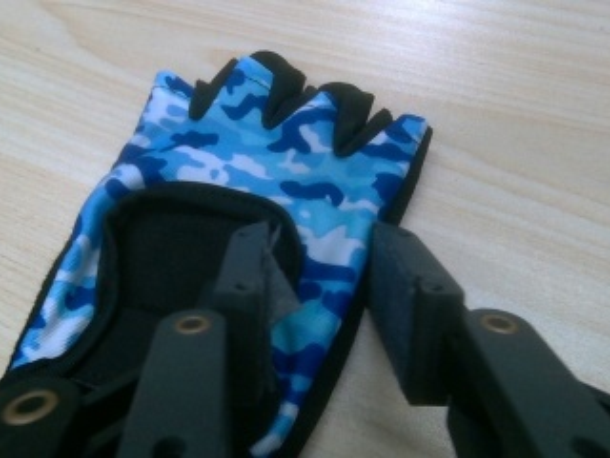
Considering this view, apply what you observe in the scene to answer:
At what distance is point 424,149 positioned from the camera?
0.414 ft

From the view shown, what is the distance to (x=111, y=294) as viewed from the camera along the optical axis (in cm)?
9.9

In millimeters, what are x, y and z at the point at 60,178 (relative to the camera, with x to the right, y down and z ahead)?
(-83, -17, 136)

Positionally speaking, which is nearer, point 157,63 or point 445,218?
point 445,218

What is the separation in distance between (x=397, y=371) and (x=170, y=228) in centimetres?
6.9

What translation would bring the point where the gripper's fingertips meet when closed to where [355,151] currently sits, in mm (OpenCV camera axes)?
(12, -29, 9)

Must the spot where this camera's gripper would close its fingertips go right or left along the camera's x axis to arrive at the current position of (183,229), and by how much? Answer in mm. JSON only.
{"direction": "left", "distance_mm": 36}

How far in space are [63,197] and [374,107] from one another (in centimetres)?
10.8

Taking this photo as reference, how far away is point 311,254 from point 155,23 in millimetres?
121

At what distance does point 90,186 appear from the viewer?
0.134m

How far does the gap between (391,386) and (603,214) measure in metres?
0.078

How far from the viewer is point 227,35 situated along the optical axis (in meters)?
0.157

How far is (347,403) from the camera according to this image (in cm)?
10.5

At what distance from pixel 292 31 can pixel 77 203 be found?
0.325ft

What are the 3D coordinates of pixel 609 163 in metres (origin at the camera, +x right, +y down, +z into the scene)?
(0.090, -0.020, 0.127)

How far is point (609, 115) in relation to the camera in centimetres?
13.4

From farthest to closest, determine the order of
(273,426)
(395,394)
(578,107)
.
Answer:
(578,107)
(395,394)
(273,426)

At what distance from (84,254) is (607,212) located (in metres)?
0.144

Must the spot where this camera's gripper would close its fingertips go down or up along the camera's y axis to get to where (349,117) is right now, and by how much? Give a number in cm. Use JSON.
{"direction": "up", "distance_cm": 4.0}

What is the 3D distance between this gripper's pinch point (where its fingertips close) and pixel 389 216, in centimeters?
2.4

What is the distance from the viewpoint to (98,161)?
0.138 metres

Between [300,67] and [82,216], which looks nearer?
[82,216]

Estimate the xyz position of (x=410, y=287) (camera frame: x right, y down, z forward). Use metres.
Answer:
(0.018, 0.010, 0.074)

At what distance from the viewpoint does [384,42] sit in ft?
0.494

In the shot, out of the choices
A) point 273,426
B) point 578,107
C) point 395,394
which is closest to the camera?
point 273,426

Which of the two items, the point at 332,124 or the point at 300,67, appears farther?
the point at 300,67

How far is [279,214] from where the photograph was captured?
0.113 meters
